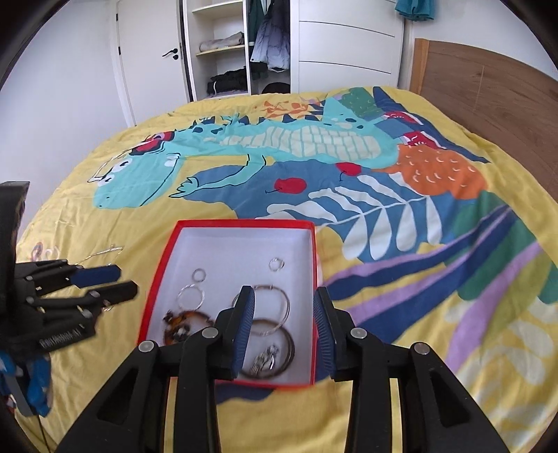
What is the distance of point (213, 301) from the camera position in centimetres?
26.0

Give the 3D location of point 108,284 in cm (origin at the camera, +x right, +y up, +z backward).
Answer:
(-17.8, -4.7, -16.1)

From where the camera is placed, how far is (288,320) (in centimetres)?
23.9

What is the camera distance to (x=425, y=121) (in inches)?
19.84

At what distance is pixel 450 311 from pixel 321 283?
193 millimetres

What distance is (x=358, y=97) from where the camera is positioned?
2.399ft

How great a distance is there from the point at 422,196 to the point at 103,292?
1.612 ft

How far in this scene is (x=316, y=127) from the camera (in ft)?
1.97

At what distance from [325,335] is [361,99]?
0.93 metres

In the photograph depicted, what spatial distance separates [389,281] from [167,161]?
60.0cm

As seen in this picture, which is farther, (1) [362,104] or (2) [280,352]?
(1) [362,104]

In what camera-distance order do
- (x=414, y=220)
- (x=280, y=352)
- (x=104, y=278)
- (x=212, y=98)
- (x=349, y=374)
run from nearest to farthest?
1. (x=349, y=374)
2. (x=104, y=278)
3. (x=280, y=352)
4. (x=414, y=220)
5. (x=212, y=98)

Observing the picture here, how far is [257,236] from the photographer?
0.31m

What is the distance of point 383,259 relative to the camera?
282 millimetres

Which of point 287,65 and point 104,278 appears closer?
point 104,278

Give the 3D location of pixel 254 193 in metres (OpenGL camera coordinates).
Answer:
(-0.056, 0.083, -0.394)

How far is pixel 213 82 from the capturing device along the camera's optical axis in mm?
1241
